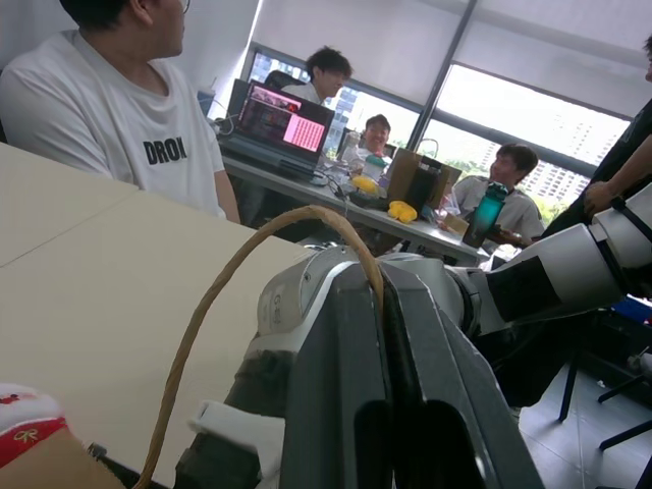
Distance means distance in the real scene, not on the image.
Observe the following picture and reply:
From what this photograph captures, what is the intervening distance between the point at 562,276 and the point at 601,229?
46 millimetres

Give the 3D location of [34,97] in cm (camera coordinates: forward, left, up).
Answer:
(67.4, 49.6, 25.3)

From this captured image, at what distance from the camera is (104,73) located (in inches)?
30.08

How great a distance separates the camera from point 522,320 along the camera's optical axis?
0.31 m

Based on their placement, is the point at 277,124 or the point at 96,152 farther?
the point at 277,124

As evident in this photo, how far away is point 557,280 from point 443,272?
90 mm

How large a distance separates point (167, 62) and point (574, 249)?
91.1cm

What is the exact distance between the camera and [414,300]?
7.4 cm

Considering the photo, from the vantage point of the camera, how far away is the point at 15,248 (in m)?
0.40

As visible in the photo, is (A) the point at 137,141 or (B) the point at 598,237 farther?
(A) the point at 137,141

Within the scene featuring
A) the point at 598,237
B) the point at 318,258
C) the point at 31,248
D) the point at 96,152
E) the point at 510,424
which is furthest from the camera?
the point at 96,152

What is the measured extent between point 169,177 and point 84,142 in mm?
176

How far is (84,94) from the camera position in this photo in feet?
2.39

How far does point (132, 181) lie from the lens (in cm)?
78.8

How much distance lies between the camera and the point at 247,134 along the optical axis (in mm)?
1401

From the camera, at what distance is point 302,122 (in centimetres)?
136.7

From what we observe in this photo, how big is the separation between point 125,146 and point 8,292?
0.52m

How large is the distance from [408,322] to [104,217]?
1.864 feet

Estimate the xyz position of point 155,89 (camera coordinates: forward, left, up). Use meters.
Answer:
(0.865, 0.370, 0.341)

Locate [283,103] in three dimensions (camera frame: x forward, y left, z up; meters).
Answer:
(1.357, 0.143, 0.483)

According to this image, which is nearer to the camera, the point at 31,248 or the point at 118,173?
the point at 31,248

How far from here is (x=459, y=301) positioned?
0.941 feet

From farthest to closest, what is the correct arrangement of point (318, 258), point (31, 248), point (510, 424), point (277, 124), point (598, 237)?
1. point (277, 124)
2. point (31, 248)
3. point (598, 237)
4. point (318, 258)
5. point (510, 424)
